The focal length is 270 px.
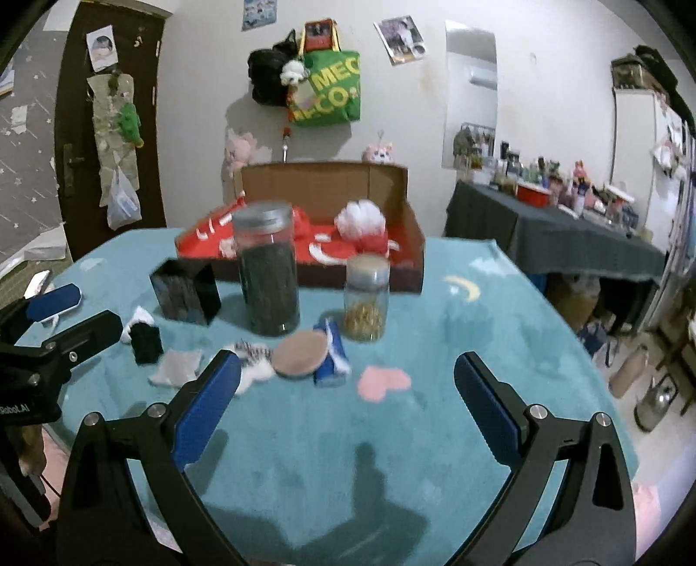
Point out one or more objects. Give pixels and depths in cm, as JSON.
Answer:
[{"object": "white scrunchie", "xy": [255, 367], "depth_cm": 21.1}, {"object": "grey cloth", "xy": [179, 367], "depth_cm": 19.7}]

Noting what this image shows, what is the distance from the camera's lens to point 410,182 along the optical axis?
1310 mm

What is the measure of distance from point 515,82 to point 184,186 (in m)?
2.054

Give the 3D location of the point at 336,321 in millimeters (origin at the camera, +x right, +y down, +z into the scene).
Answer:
(-10, 47, 290)

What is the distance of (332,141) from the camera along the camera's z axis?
124.2 cm

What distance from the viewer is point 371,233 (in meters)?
0.472

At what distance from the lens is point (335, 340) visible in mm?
241

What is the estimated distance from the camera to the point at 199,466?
13.2 cm

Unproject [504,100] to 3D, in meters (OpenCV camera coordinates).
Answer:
(0.846, -0.946, 1.013)

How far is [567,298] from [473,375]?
137.6 centimetres

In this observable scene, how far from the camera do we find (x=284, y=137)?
4.005 feet

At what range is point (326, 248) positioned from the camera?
455mm

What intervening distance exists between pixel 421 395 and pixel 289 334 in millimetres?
144

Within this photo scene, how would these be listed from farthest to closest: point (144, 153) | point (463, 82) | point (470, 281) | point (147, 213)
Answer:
1. point (147, 213)
2. point (144, 153)
3. point (463, 82)
4. point (470, 281)

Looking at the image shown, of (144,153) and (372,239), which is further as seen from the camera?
(144,153)

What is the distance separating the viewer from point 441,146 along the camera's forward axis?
47.10 inches

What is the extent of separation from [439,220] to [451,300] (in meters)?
1.181

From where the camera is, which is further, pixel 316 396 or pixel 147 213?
pixel 147 213
